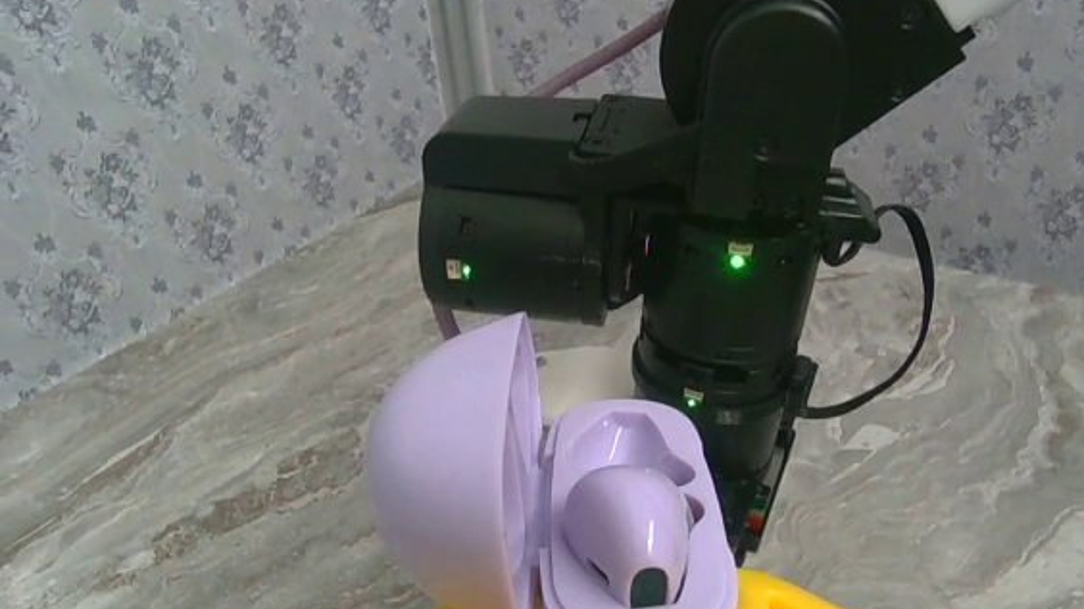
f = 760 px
Query: Would a person facing the camera see the lid to the left of the lilac earbud at (625, 513)?
Result: no
Query: If the wrist camera were rolled a half turn about its viewing axis before the shot, which side of the lilac earbud at (625, 513) would the lid appear on, right or left?
Result: right
